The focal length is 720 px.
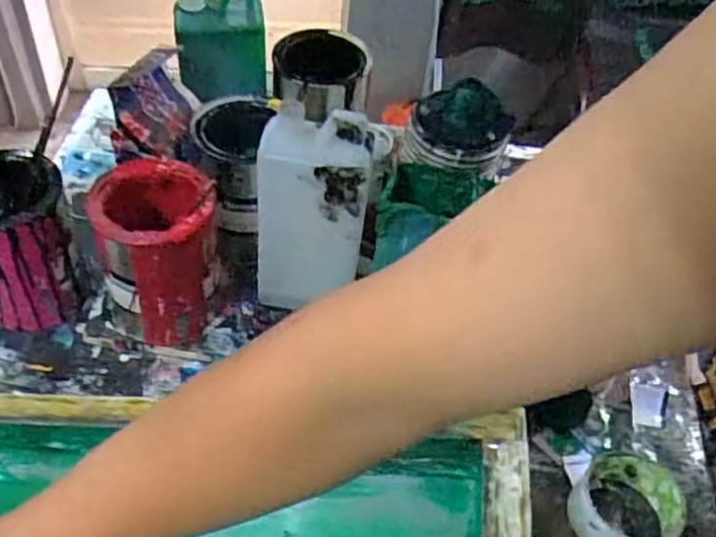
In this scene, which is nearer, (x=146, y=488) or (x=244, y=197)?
(x=146, y=488)

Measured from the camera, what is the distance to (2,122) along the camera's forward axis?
7.095ft

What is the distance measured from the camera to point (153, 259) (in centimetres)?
61.1

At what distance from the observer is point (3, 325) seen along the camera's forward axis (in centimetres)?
69.7

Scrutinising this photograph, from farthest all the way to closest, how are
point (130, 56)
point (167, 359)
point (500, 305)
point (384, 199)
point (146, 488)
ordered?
point (130, 56)
point (167, 359)
point (384, 199)
point (146, 488)
point (500, 305)

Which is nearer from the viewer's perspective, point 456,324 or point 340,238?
point 456,324

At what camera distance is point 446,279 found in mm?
296

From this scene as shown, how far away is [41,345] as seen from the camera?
0.69 m

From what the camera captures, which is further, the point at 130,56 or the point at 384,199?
the point at 130,56

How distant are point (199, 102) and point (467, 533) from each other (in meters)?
0.48

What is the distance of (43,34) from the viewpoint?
6.936ft

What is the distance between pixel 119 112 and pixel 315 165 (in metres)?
0.22

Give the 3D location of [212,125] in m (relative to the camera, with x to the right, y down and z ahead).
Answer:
(-0.146, -0.143, 0.725)

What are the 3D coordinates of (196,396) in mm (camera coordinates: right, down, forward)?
(-85, 68, 374)

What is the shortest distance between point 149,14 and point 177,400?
205.5cm

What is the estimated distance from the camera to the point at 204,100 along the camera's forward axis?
72.8 cm

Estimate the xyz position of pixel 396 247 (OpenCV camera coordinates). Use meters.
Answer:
(0.032, -0.017, 0.612)

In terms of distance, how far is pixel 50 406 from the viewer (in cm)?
57.2

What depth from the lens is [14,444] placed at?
1.901ft

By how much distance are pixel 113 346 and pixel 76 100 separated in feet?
6.28

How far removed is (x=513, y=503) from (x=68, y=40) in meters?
2.17

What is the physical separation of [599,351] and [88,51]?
2318 millimetres

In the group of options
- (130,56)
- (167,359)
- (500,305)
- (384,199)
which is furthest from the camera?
(130,56)
